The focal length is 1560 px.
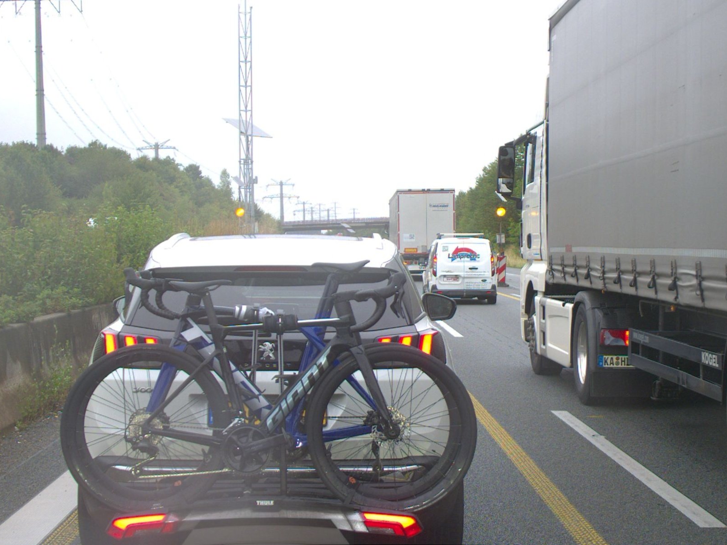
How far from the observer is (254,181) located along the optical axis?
2362 inches

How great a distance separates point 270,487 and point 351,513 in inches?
20.6

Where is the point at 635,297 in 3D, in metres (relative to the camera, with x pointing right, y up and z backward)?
(2.22, -0.20, -12.73)

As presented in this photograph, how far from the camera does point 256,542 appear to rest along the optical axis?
6.00m

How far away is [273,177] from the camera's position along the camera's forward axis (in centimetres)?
6842

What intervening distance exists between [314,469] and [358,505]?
447 mm

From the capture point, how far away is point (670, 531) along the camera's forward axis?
27.8 feet

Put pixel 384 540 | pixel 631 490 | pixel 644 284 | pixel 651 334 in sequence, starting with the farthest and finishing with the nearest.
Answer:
pixel 651 334
pixel 644 284
pixel 631 490
pixel 384 540

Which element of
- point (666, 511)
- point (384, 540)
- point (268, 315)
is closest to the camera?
point (384, 540)

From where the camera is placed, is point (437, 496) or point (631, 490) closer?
point (437, 496)

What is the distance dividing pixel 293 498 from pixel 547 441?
6343mm

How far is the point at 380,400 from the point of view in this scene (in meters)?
6.67

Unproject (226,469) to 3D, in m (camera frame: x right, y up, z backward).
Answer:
(-0.54, -0.77, -6.13)

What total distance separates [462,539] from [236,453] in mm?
1579

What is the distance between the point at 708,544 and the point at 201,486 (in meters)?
3.16

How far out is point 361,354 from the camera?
6.17 meters

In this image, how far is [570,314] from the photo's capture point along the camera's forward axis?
16.3 m

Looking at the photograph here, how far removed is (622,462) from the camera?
1096 centimetres

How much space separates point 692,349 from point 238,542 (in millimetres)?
6857

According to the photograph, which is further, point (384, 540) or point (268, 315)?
point (268, 315)

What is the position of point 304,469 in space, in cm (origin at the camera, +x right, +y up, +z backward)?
(-24, -80, -637)

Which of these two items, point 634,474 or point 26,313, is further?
point 26,313

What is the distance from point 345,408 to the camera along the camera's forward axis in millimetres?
6769
